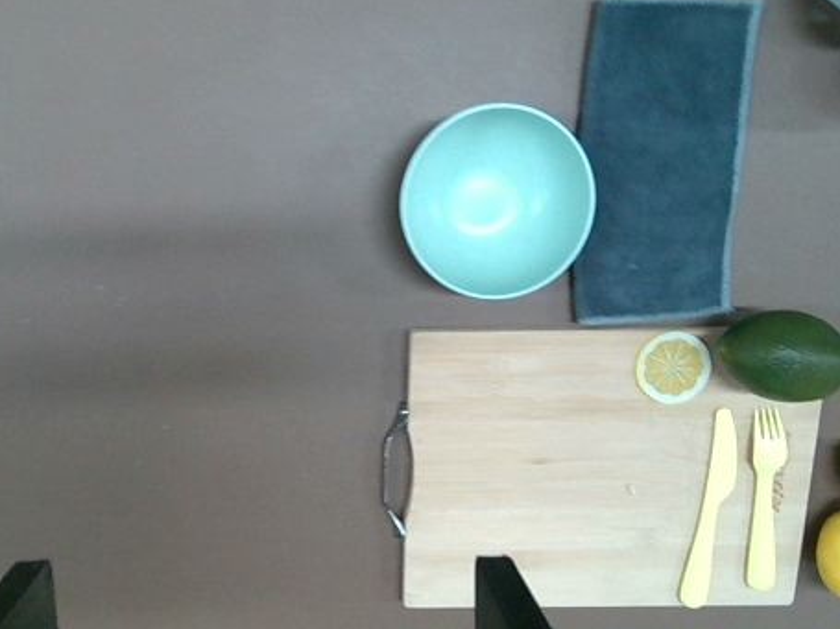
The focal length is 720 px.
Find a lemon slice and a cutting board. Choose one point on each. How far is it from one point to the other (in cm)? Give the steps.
Lemon slice: pixel (672, 369), depth ~ 55.2 cm
Cutting board: pixel (551, 467), depth ~ 57.0 cm
Offset in the image plane ~ 12.0 cm
Depth offset = 57.0 - 55.2 = 1.8 cm
Straight-line distance = sqrt(offset in the image plane**2 + depth offset**2) = sqrt(12.0**2 + 1.8**2) = 12.1 cm
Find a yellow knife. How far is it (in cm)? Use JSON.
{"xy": [722, 462], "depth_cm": 56.8}
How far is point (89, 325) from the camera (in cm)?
55.7
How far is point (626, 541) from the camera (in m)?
0.582
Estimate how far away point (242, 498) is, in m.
0.585
